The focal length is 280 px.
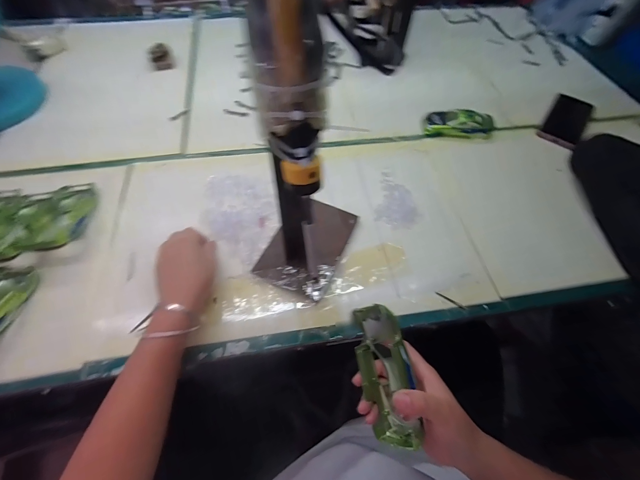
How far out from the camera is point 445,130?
0.52 m

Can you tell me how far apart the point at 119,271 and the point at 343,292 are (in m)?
0.30

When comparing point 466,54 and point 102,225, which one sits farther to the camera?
point 466,54

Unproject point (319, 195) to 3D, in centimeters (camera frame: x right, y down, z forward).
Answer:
(-0.1, -7.3, 46.4)

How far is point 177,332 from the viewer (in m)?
0.30

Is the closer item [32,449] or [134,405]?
[134,405]

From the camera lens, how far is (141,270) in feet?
1.24

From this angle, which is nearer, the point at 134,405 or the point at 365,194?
the point at 134,405

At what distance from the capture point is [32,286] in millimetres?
360

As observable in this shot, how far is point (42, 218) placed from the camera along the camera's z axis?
39.4 centimetres

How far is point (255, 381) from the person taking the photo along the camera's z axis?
686 mm

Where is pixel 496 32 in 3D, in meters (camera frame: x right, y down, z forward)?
(0.468, -0.552, 0.741)

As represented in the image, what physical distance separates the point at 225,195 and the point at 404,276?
30.3 cm

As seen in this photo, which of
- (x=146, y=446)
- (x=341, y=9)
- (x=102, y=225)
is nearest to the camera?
(x=146, y=446)

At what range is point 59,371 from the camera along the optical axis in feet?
1.04

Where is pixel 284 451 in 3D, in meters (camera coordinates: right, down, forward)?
(-0.082, 0.484, 0.638)

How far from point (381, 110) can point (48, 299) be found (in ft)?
2.02

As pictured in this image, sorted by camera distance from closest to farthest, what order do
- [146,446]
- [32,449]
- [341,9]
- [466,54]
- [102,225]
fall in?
1. [146,446]
2. [102,225]
3. [32,449]
4. [466,54]
5. [341,9]

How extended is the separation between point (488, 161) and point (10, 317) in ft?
2.43

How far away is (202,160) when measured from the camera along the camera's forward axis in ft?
1.58

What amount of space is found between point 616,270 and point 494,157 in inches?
9.71

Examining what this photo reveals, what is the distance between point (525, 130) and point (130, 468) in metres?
0.74

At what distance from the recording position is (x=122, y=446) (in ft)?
0.77
